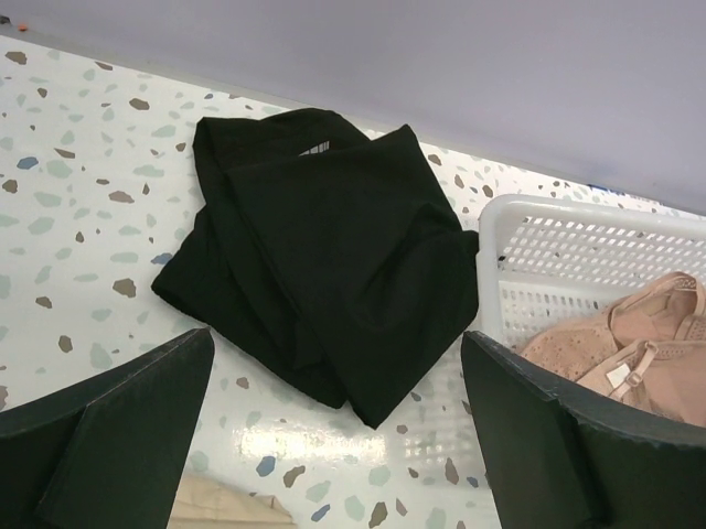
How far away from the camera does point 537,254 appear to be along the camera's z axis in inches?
17.89

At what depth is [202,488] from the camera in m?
0.29

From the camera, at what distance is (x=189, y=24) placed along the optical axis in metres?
0.43

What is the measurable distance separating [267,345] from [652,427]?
0.29 meters

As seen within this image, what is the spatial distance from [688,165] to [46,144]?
77.9cm

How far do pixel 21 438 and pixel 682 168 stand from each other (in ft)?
2.51

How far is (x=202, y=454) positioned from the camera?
31.2 centimetres

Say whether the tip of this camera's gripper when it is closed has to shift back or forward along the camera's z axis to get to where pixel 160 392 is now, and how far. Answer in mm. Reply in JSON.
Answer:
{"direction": "back", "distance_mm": 41}

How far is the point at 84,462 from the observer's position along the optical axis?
7.7cm

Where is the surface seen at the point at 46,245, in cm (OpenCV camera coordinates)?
(-25.3, -1.9, 34.3)

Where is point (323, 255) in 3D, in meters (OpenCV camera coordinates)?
(-0.030, -0.011, 0.359)

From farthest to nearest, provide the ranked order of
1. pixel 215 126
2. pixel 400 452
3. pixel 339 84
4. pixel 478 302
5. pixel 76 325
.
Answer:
pixel 339 84 → pixel 215 126 → pixel 478 302 → pixel 400 452 → pixel 76 325

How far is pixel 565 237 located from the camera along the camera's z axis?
1.426ft

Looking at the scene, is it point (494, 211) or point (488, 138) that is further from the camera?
point (488, 138)

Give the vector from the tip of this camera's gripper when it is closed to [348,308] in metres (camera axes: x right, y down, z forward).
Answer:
(-0.001, 0.007, 0.187)

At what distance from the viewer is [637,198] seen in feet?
2.08

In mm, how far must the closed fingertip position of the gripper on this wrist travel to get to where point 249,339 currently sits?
199

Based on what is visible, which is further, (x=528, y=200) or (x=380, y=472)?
(x=528, y=200)

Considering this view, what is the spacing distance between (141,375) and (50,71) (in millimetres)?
461

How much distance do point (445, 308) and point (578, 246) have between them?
181 mm

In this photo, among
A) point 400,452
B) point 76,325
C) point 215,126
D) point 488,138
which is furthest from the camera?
point 488,138

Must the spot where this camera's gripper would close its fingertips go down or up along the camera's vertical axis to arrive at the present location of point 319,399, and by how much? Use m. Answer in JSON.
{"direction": "down", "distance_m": 0.078}

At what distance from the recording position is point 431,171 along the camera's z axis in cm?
47.2

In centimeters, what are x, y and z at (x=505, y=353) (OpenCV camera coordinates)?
(3.9, 2.3, 11.6)

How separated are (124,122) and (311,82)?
0.664 ft

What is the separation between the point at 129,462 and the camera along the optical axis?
0.09 m
